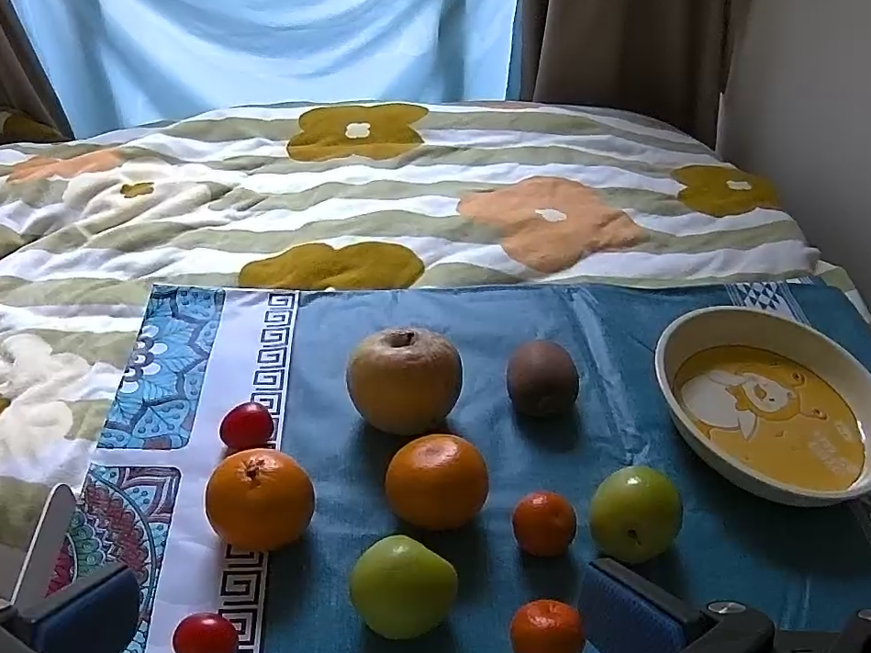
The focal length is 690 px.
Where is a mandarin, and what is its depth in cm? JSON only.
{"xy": [260, 495], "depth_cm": 35.5}
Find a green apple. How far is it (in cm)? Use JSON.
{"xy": [403, 586], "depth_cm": 31.5}
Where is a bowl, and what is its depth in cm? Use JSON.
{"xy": [693, 333], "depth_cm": 47.4}
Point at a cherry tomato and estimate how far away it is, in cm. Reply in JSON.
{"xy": [204, 640], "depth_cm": 31.6}
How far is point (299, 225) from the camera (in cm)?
102.6
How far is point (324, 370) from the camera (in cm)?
49.3
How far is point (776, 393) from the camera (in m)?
0.45
